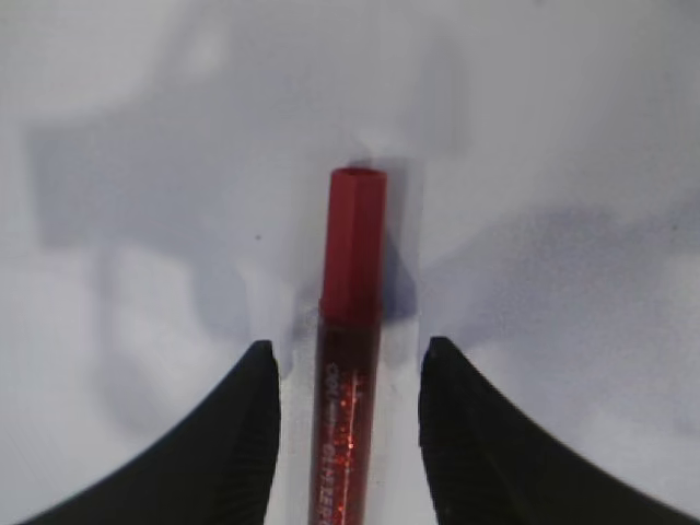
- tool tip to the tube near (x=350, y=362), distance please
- 0.7 centimeters
